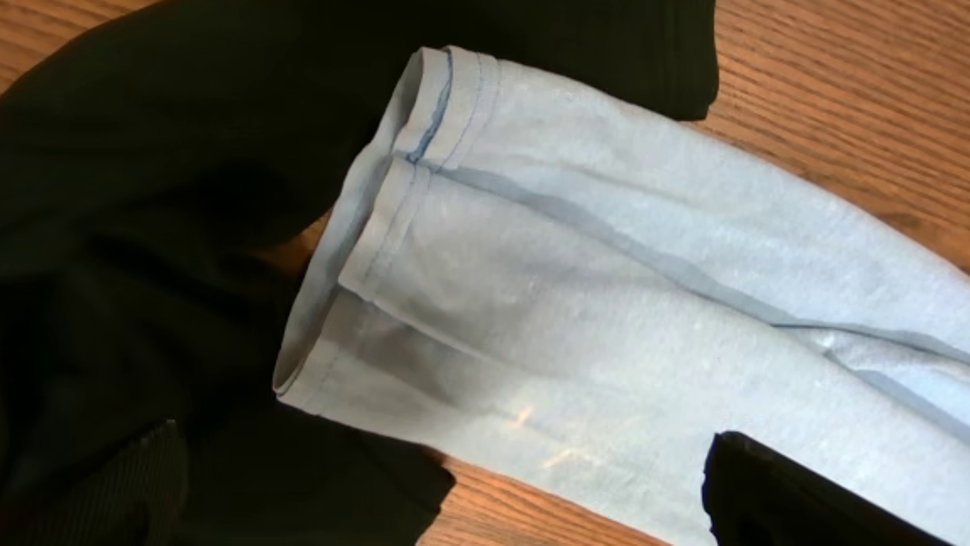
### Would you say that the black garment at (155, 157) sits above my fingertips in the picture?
Yes.

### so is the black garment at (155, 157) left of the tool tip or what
yes

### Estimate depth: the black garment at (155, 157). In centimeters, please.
About 19.0 centimeters.

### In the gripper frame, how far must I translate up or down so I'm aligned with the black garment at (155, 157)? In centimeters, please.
You need 2.0 centimeters up.

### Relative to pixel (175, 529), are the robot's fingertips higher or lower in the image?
The robot's fingertips are higher in the image.

